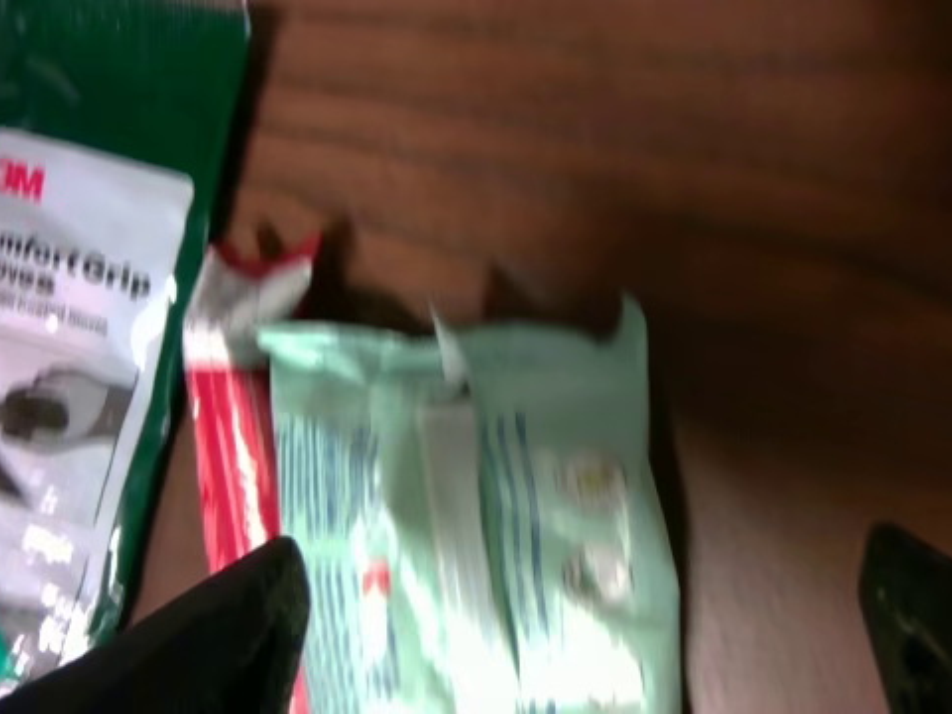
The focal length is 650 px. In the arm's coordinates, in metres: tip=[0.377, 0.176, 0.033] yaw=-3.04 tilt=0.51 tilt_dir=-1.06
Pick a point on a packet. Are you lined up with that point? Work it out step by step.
Packet: pixel (473, 522)
Where the gripper would land: (595, 555)
Offset right in the image ≈ -0.022 m
Offset up in the image ≈ 0.005 m
Image right, in the arm's axes = (cos(yaw), sin(yaw)) = (cos(-3.04), sin(-3.04)) = (-0.995, -0.101)
Image up, in the arm's axes = (-sin(yaw), cos(yaw)) = (0.101, -0.995)
Move = offset right × image right + offset up × image up = -0.022 × (-0.995, -0.101) + 0.005 × (0.101, -0.995) = (0.022, -0.003) m
Goal = tip + move = (0.377, 0.176) + (0.022, -0.003) = (0.399, 0.173) m
Distance to move = √(0.022² + (-0.003)²) = 0.022 m
Lined up (within 0.02 m)? 0.022 ≥ 0.02, so no
